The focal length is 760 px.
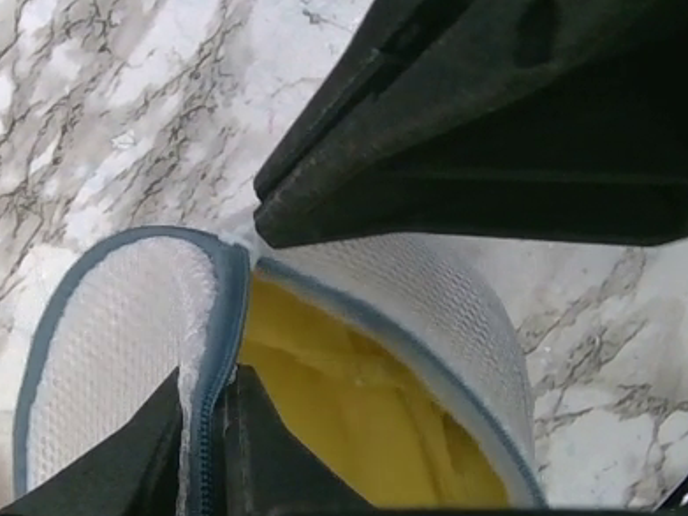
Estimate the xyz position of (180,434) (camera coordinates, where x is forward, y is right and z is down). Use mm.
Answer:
(103, -23, 24)

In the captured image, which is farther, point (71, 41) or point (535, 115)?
point (71, 41)

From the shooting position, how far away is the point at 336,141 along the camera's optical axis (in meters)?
0.131

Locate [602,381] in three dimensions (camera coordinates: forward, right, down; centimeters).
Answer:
(33.4, 10.7, 5.2)

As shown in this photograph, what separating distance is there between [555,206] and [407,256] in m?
0.067

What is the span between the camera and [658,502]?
13.06 inches

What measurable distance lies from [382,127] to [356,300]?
0.071m

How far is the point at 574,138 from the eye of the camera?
127mm

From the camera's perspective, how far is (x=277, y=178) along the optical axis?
15.0 centimetres

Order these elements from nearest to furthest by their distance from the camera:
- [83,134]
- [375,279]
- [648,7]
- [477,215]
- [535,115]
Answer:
[648,7] < [535,115] < [477,215] < [375,279] < [83,134]

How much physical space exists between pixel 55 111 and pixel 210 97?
70 millimetres

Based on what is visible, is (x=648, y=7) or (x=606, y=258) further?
(x=606, y=258)

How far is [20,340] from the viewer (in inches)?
12.72

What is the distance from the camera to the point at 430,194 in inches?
5.69

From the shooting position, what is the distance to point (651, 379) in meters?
0.335

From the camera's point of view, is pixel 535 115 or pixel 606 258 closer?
pixel 535 115

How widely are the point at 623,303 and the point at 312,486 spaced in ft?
0.917

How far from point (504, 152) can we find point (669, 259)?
238mm

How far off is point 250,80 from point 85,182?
8.6 cm

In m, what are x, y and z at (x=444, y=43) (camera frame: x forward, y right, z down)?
(0.110, 0.013, -0.030)

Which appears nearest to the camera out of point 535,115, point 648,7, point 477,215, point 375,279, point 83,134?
point 648,7

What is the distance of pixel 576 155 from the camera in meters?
0.127

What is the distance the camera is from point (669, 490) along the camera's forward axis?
1.090ft
